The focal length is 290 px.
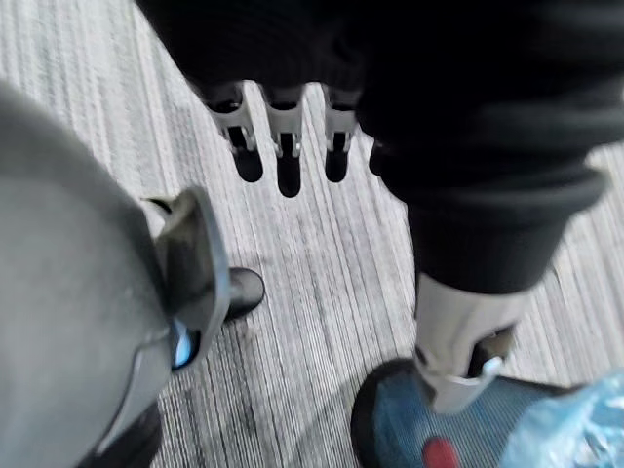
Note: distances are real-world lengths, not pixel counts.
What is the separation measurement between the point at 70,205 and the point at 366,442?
42.1 cm

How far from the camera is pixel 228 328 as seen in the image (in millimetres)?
377

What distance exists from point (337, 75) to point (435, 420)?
12.63 inches

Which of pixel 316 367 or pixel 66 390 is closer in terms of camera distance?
pixel 66 390

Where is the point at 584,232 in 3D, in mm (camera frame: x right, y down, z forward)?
(597, -21, 673)

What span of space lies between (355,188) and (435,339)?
0.42 metres

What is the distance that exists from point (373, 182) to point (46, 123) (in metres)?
0.45

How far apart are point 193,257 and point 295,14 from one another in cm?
5.9

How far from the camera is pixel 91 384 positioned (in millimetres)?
71

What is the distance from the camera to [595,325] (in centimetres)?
62.4

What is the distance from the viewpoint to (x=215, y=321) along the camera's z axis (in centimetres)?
8.4

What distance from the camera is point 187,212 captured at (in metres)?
0.08

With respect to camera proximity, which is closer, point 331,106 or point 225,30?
point 225,30

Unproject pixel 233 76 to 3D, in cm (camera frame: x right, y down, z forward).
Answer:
(-2.3, -4.3, 7.6)

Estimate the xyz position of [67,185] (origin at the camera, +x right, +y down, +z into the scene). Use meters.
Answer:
(-0.064, -0.014, 0.074)

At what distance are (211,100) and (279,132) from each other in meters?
0.04

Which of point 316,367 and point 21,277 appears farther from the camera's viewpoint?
point 316,367

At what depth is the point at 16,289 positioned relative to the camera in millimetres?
60

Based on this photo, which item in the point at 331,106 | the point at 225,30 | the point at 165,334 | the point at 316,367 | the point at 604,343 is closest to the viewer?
the point at 225,30

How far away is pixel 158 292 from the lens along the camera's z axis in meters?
0.08

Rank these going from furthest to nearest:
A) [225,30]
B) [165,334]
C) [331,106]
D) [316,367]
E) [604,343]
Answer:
[604,343] > [316,367] > [331,106] > [165,334] > [225,30]

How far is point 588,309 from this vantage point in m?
0.62

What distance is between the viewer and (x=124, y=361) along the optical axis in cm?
7.9
